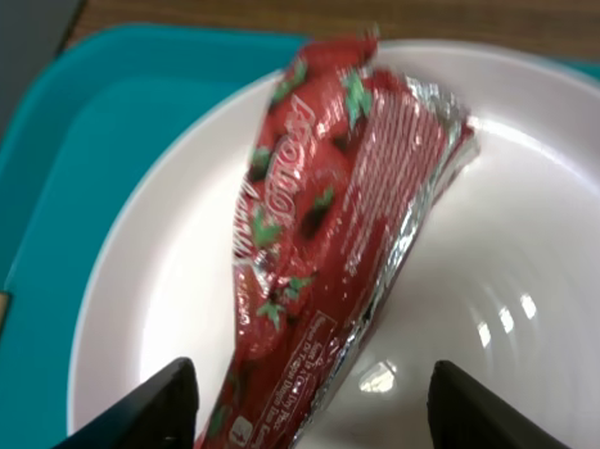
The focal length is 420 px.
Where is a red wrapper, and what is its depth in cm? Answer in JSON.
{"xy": [364, 132], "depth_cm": 10.9}
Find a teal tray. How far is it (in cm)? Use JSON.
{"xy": [132, 85], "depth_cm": 18.0}
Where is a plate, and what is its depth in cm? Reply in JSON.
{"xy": [559, 293], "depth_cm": 11.0}
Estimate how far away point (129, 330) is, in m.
0.136
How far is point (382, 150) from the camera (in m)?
0.108
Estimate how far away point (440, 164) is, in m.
0.113
